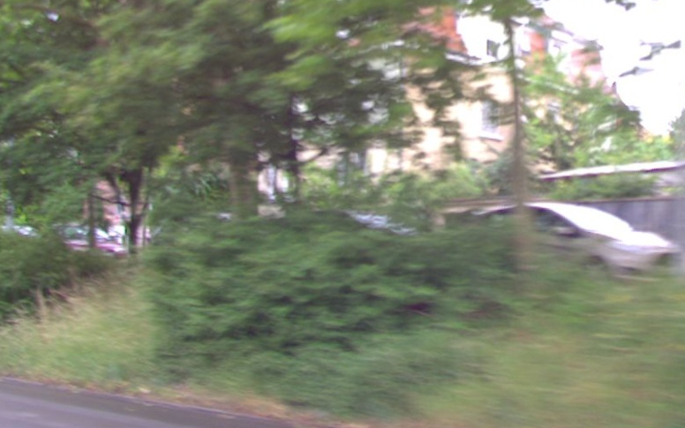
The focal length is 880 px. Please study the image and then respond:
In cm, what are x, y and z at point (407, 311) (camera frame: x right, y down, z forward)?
(87, 126, 1170)

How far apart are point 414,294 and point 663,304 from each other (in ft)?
10.3

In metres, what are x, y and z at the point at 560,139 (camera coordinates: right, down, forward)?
(9.07, -3.03, 36.00)

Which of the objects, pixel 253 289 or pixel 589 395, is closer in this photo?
pixel 589 395

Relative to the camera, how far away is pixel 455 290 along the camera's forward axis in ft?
37.2

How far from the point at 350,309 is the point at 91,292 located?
41.2 ft

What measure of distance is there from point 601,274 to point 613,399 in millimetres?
3408

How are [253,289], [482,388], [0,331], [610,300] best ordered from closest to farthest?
1. [482,388]
2. [610,300]
3. [253,289]
4. [0,331]

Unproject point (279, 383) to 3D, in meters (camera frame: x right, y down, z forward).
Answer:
(-0.79, 2.15, 11.69)

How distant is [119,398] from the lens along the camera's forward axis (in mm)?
14305

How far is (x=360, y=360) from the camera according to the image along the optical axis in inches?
435

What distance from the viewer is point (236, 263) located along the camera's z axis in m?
13.1

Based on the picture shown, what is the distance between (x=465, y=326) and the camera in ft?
34.3

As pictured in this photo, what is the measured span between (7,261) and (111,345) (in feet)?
19.8

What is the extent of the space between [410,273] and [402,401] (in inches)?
82.6

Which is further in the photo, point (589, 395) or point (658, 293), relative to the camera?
point (658, 293)

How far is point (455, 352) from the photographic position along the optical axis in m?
9.92

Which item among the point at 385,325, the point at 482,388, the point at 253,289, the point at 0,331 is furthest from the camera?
the point at 0,331

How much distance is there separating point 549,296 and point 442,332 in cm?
144

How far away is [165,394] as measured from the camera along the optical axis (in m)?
13.6

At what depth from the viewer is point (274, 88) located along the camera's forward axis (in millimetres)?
12185

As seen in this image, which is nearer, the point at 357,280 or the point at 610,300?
the point at 610,300

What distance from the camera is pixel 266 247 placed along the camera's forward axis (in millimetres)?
12730
